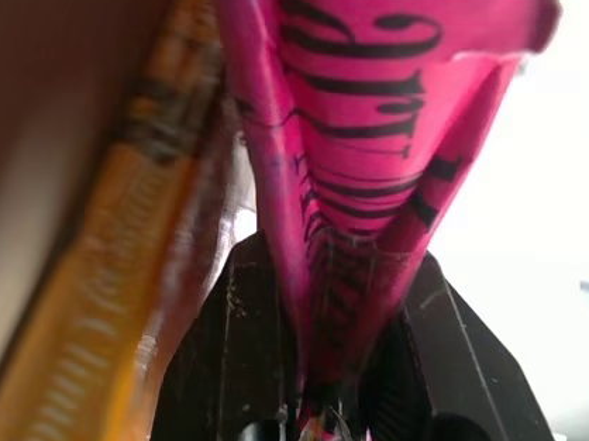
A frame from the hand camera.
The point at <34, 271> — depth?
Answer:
9.9 cm.
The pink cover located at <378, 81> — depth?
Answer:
5.1 cm.
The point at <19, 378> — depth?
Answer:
8.9 cm.
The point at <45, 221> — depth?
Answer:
9.9 cm.
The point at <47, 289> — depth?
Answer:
9.5 cm.
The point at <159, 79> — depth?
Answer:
10.4 cm.
